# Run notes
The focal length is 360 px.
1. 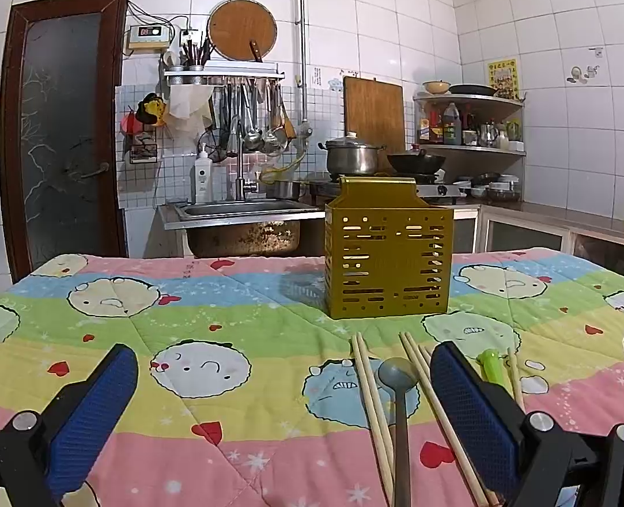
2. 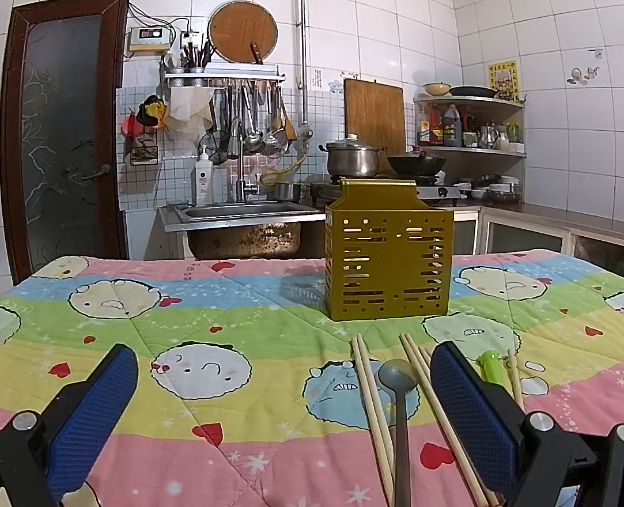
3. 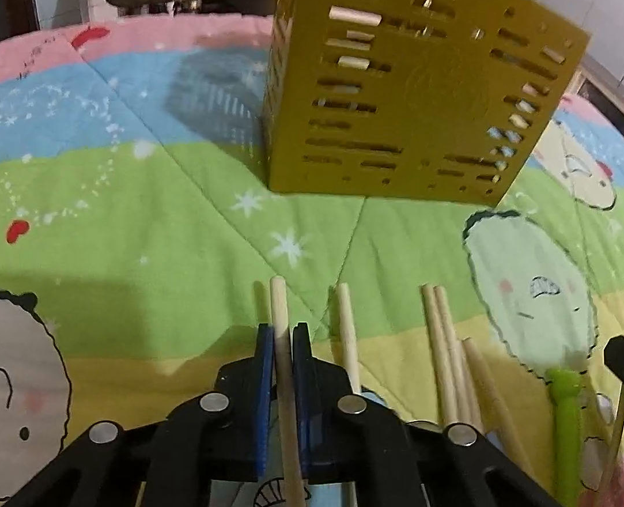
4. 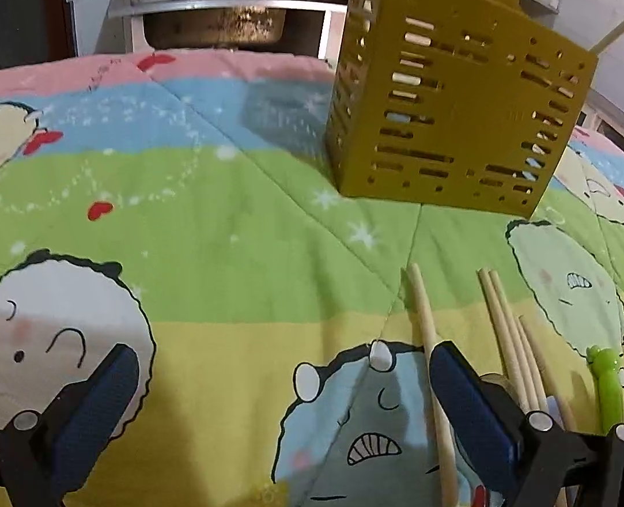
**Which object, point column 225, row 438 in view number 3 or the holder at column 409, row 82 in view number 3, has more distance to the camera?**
the holder at column 409, row 82 in view number 3

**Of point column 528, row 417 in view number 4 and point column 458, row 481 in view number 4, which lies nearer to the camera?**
point column 528, row 417 in view number 4

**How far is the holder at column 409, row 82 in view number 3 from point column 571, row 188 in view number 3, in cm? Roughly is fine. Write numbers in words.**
twenty-two centimetres

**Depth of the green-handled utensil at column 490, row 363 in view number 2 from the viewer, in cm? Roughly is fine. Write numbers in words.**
twenty-nine centimetres

